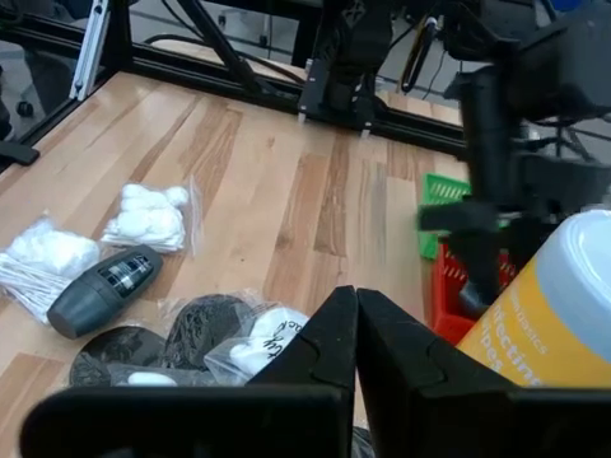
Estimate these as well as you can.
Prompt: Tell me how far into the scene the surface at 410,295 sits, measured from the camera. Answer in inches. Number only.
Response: 18.1

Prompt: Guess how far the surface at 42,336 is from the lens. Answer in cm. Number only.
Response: 34.9

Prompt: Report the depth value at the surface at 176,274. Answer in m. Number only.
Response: 0.420

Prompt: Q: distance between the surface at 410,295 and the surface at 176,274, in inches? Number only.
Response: 9.9

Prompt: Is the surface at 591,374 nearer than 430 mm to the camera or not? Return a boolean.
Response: True

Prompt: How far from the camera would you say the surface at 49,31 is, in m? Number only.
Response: 0.675

